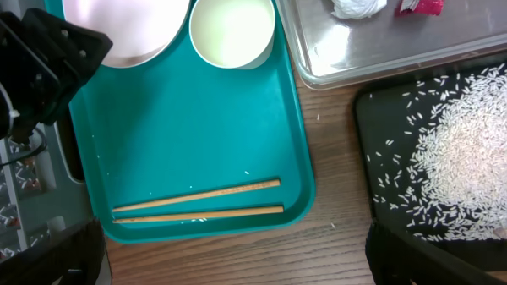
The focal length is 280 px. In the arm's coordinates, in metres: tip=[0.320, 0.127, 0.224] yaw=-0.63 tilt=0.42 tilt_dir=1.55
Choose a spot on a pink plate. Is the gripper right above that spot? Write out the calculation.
Pink plate: pixel (133, 10)
Going straight down, the gripper lands at: (284, 145)
Offset right in the image ≈ -0.194 m
Offset up in the image ≈ 0.166 m
Image right, in the arm's axes = (cos(yaw), sin(yaw)) = (cos(-0.63), sin(-0.63)) = (0.808, -0.589)
Image up, in the arm's axes = (-sin(yaw), cos(yaw)) = (0.589, 0.808)
Move = offset right × image right + offset up × image up = -0.194 × (0.808, -0.589) + 0.166 × (0.589, 0.808) = (-0.059, 0.248) m
New position = tip + move = (0.320, 0.127) + (-0.059, 0.248) = (0.261, 0.375) m
Length of the move = √((-0.059)² + 0.248²) = 0.255 m
Lined up (within 0.02 m)? 0.255 ≥ 0.02, so no
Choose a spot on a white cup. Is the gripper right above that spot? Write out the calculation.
White cup: pixel (233, 17)
Going straight down, the gripper lands at: (284, 145)
Offset right in the image ≈ -0.040 m
Offset up in the image ≈ 0.122 m
Image right, in the arm's axes = (cos(yaw), sin(yaw)) = (cos(-0.63), sin(-0.63)) = (0.808, -0.589)
Image up, in the arm's axes = (-sin(yaw), cos(yaw)) = (0.589, 0.808)
Move = offset right × image right + offset up × image up = -0.040 × (0.808, -0.589) + 0.122 × (0.589, 0.808) = (0.040, 0.122) m
New position = tip + move = (0.320, 0.127) + (0.040, 0.122) = (0.360, 0.249) m
Length of the move = √(0.040² + 0.122²) = 0.128 m
Lined up (within 0.02 m)? 0.128 ≥ 0.02, so no
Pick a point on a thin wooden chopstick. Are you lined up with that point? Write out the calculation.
Thin wooden chopstick: pixel (258, 186)
Going straight down, the gripper lands at: (284, 145)
Offset right in the image ≈ -0.029 m
Offset up in the image ≈ -0.051 m
Image right, in the arm's axes = (cos(yaw), sin(yaw)) = (cos(-0.63), sin(-0.63)) = (0.808, -0.589)
Image up, in the arm's axes = (-sin(yaw), cos(yaw)) = (0.589, 0.808)
Move = offset right × image right + offset up × image up = -0.029 × (0.808, -0.589) + (-0.051) × (0.589, 0.808) = (-0.053, -0.024) m
New position = tip + move = (0.320, 0.127) + (-0.053, -0.024) = (0.267, 0.103) m
Length of the move = √((-0.053)² + (-0.024)²) = 0.058 m
Lined up (within 0.02 m)? 0.058 ≥ 0.02, so no
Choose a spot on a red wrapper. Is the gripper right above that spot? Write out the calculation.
Red wrapper: pixel (423, 1)
Going straight down, the gripper lands at: (284, 145)
Offset right in the image ≈ 0.117 m
Offset up in the image ≈ 0.133 m
Image right, in the arm's axes = (cos(yaw), sin(yaw)) = (cos(-0.63), sin(-0.63)) = (0.808, -0.589)
Image up, in the arm's axes = (-sin(yaw), cos(yaw)) = (0.589, 0.808)
Move = offset right × image right + offset up × image up = 0.117 × (0.808, -0.589) + 0.133 × (0.589, 0.808) = (0.173, 0.039) m
New position = tip + move = (0.320, 0.127) + (0.173, 0.039) = (0.493, 0.166) m
Length of the move = √(0.173² + 0.039²) = 0.177 m
Lined up (within 0.02 m)? 0.177 ≥ 0.02, so no
